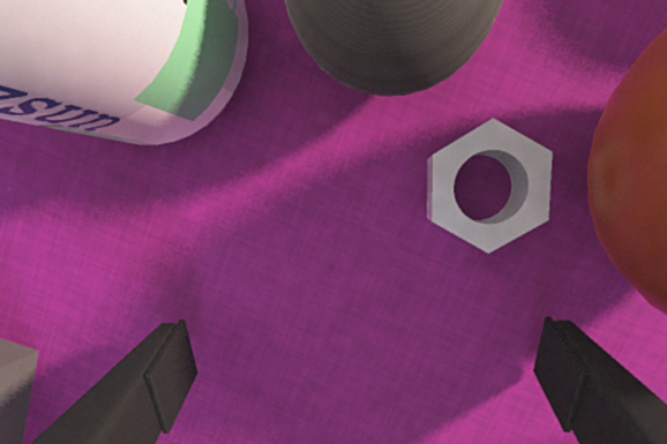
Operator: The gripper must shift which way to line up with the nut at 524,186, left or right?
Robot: Right.
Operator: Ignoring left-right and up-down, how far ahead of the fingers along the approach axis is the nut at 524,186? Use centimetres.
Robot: 0.8 centimetres.
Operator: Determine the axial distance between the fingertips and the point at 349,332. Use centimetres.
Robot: Around 0.8 centimetres forward.
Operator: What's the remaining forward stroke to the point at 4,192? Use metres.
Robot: Approximately 0.026 metres.
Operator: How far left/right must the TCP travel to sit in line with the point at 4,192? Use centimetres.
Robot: It's 9.9 centimetres left.
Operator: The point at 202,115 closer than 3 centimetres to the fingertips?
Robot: No
